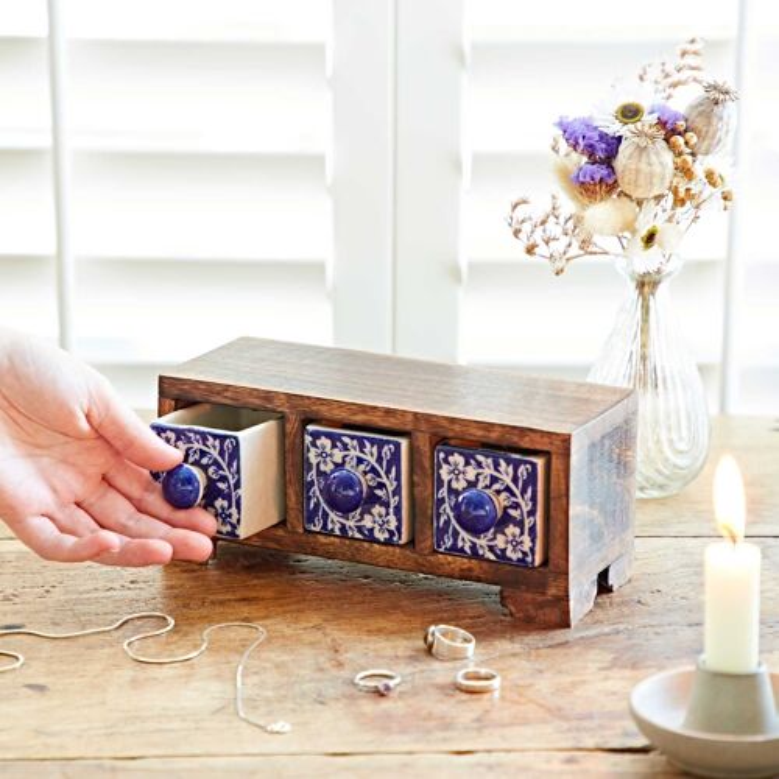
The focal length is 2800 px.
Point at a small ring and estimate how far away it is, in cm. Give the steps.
Location: (377, 681)
Edges: (354, 681), (401, 681)
Size in the image = 401 - 354 = 47 px
Real size: about 2.3 cm
Depth = focal length * real size / size in the image = 2800 * 2.3 / 47 = 137.0 cm
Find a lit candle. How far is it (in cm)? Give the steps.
Location: (731, 581)
Edges: (728, 455), (733, 672)
Size in the image = sqrt((733 - 728)^2 + (672 - 455)^2) = 217 px
Real size: about 9.7 cm
Depth = focal length * real size / size in the image = 2800 * 9.7 / 217 = 125.2 cm
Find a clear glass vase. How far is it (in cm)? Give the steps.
Location: (656, 380)
Edges: (628, 259), (675, 493)
Size in the image = sqrt((675 - 628)^2 + (493 - 259)^2) = 239 px
Real size: about 13.7 cm
Depth = focal length * real size / size in the image = 2800 * 13.7 / 239 = 160.5 cm
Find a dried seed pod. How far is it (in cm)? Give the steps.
Location: (644, 162)
Edges: (644, 125), (644, 197)
Size in the image = 197 - 125 = 72 px
Real size: about 3.9 cm
Depth = focal length * real size / size in the image = 2800 * 3.9 / 72 = 151.7 cm
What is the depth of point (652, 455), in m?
1.614
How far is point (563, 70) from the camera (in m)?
1.794
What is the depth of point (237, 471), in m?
1.476
